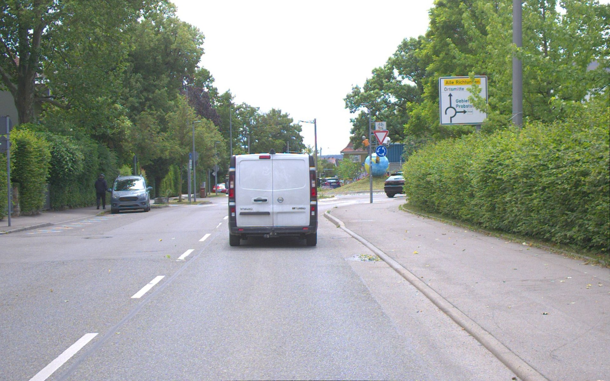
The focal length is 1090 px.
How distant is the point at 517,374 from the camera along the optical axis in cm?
812

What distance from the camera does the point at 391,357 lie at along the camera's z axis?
8.90m

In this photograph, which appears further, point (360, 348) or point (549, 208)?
point (549, 208)

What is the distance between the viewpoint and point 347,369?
27.6 ft

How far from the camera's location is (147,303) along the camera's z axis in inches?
493

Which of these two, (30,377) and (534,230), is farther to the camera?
(534,230)

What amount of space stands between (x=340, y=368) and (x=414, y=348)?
1155 millimetres

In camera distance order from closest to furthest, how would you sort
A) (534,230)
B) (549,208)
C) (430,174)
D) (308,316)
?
(308,316), (549,208), (534,230), (430,174)

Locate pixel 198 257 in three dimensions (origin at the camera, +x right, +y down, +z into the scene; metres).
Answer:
(-1.82, 1.22, 18.87)

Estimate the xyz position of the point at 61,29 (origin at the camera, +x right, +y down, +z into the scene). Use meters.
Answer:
(-13.88, -8.99, 62.49)

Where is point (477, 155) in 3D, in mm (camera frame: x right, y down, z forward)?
(4430, -797, 27589)

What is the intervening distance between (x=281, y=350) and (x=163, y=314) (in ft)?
8.41

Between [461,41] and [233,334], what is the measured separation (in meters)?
29.7

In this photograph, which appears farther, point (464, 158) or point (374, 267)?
point (464, 158)

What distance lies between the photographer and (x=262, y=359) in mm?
8806

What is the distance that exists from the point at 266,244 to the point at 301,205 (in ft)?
3.85

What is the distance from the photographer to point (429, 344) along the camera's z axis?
953 cm

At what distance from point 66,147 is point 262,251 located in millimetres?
29368

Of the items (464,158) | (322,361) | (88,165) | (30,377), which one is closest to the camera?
(30,377)

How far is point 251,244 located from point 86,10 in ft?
114

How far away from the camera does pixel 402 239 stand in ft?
75.5

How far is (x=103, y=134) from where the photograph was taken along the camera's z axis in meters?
55.9

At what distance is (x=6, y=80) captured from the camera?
6901 cm
